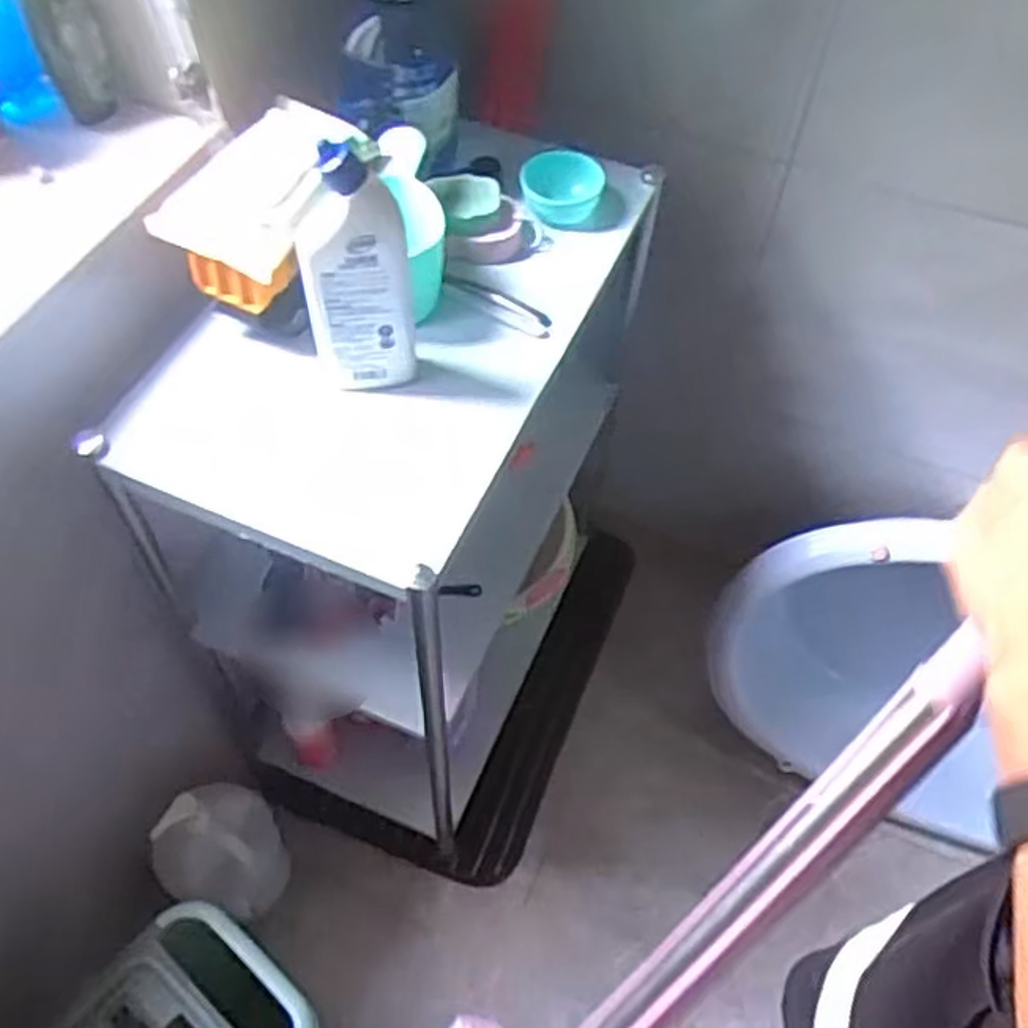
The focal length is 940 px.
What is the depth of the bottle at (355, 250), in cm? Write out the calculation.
Edge pixels: (338, 141), (368, 390)
True size ≈ 21.3 cm
Size in pixels = sqrt((368 - 338)^2 + (390 - 141)^2) = 251 px
Distance = focal length * true size / size in pixels = 940 * 21.3 / 251 = 79.8 cm
